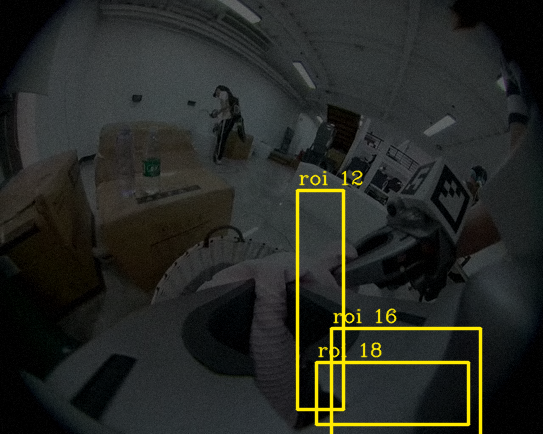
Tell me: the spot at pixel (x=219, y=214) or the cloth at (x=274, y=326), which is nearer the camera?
The cloth at (x=274, y=326)

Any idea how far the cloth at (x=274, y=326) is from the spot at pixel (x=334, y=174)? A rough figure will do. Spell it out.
Four hundred forty-one centimetres

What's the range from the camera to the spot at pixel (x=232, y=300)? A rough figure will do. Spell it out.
Seven centimetres

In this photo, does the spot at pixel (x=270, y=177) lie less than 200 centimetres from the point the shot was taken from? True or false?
False

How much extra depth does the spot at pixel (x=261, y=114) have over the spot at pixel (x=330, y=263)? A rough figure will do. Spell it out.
Three hundred twenty-eight centimetres

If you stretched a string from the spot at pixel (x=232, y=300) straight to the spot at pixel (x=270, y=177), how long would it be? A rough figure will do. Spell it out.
Two hundred fifty-seven centimetres

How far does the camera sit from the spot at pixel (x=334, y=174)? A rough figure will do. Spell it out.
Three hundred sixty-six centimetres

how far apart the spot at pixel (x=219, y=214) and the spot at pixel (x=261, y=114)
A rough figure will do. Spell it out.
Four hundred thirty-three centimetres

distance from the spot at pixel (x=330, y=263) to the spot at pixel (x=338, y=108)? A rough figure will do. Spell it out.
Five hundred fifty-two centimetres

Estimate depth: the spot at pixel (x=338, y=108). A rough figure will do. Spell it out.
Three hundred twenty-nine centimetres

